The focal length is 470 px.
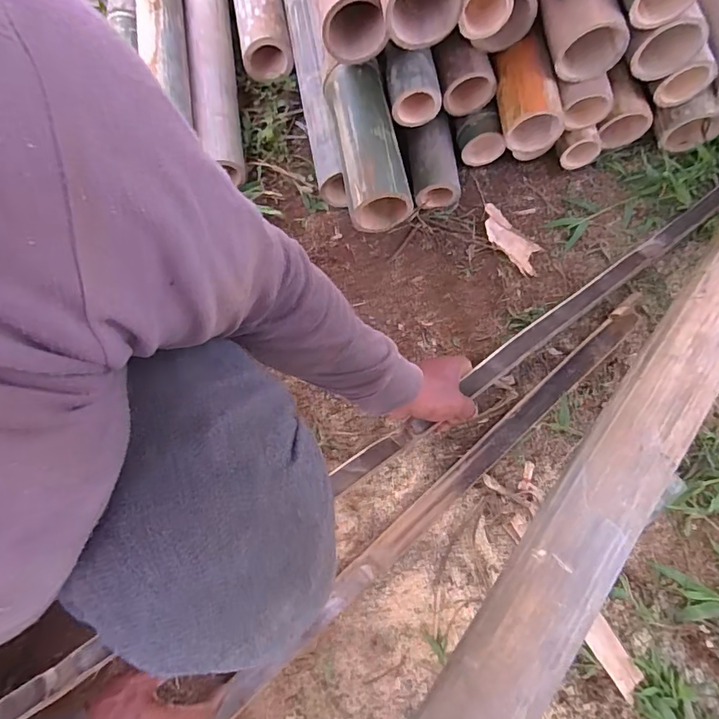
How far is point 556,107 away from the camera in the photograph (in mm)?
606

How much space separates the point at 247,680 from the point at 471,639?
291mm

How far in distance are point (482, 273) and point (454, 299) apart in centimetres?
6.1

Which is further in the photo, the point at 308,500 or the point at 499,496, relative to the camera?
the point at 499,496

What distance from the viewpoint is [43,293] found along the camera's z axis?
12.7 centimetres

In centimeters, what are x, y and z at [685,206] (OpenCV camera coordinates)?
(48.2, -22.6, 70.1)

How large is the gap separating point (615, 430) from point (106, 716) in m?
0.51

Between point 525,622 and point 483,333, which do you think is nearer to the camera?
point 525,622

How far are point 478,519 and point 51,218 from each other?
0.57 metres

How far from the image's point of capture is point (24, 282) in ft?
0.40

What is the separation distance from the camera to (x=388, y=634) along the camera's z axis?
0.55 m

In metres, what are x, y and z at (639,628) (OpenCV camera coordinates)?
(0.319, 0.306, 0.540)

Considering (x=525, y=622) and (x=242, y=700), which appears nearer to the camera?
(x=525, y=622)

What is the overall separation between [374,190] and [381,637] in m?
0.52

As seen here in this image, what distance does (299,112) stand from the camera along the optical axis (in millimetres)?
779

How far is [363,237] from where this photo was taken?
2.342 feet

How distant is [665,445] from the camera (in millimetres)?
442

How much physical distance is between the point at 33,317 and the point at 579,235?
732 mm

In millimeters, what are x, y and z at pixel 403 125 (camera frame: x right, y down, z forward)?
(60, -324, 655)

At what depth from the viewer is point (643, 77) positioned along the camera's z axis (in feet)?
2.10

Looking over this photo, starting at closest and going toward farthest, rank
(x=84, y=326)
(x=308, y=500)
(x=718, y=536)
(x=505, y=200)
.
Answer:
(x=84, y=326) → (x=308, y=500) → (x=718, y=536) → (x=505, y=200)

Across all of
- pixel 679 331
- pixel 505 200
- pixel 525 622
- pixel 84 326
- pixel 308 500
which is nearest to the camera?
pixel 84 326

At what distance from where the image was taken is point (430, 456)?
2.008 ft
